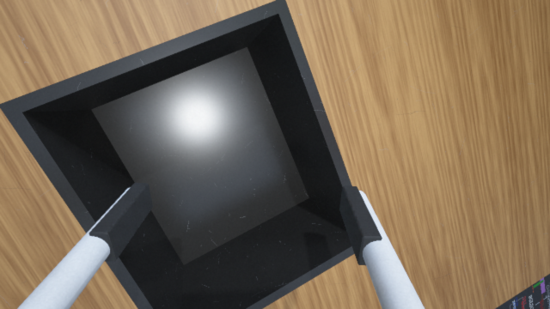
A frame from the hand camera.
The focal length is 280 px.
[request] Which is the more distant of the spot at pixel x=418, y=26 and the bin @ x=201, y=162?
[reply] The spot at pixel x=418, y=26 sits farther back.
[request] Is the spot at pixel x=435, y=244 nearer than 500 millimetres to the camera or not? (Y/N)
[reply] Y
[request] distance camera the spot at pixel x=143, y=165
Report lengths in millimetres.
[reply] The camera is 210 millimetres from the spot at pixel x=143, y=165.
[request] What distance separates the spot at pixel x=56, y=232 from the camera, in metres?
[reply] About 0.204 metres.
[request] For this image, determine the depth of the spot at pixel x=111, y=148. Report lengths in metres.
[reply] The spot at pixel x=111, y=148 sits about 0.196 metres away.
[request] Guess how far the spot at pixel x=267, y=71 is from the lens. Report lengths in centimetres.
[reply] The camera is 19.6 centimetres from the spot at pixel x=267, y=71.
